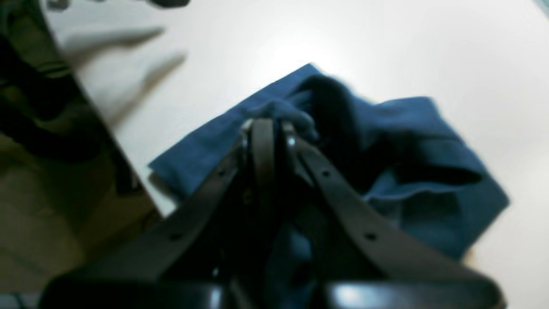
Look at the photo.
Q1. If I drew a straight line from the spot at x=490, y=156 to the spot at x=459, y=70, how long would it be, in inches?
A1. 4.1

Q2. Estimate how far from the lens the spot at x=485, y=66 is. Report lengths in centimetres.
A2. 27.5

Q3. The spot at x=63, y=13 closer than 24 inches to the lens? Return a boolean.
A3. True

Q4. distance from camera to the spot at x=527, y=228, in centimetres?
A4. 21.6

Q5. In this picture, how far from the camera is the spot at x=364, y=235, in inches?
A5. 2.2

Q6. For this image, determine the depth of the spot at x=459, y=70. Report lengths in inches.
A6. 10.6

